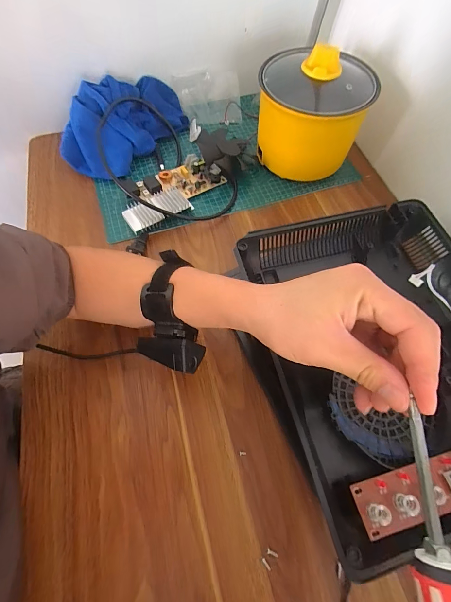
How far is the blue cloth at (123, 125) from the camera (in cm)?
48.8
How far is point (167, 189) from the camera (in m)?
0.45
